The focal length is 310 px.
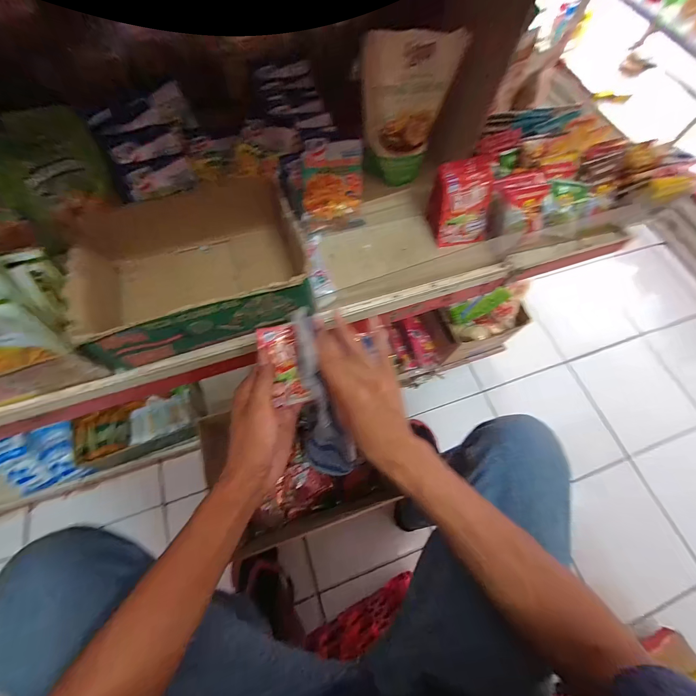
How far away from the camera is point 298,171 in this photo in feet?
1.57

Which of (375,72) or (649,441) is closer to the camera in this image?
(375,72)

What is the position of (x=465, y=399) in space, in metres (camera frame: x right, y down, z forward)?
(0.359, 0.156, 0.955)

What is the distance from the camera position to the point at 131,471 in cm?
77.9

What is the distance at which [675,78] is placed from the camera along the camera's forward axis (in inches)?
46.46

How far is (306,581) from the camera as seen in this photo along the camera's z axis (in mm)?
714

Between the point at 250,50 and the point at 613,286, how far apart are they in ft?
5.28

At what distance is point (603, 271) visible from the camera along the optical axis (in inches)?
55.03

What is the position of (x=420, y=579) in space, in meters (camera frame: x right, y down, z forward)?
(0.094, 0.300, 0.407)

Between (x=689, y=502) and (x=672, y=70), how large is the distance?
5.045ft

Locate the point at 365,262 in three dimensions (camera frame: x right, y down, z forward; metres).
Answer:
(0.027, -0.127, 0.468)

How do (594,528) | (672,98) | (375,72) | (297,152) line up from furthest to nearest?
(672,98) → (594,528) → (297,152) → (375,72)

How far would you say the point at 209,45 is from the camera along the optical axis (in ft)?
1.52

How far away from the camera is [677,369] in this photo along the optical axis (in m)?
1.14

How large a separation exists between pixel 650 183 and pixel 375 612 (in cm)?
87.3

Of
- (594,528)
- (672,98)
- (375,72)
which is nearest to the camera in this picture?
(375,72)

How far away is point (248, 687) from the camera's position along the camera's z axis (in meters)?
0.34

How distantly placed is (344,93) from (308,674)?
2.818 feet

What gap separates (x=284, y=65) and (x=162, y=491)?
3.080ft

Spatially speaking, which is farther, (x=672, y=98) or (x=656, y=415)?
(x=672, y=98)

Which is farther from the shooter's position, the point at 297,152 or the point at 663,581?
the point at 663,581

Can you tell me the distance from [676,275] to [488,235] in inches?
47.68

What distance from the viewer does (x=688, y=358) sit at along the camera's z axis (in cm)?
111.0
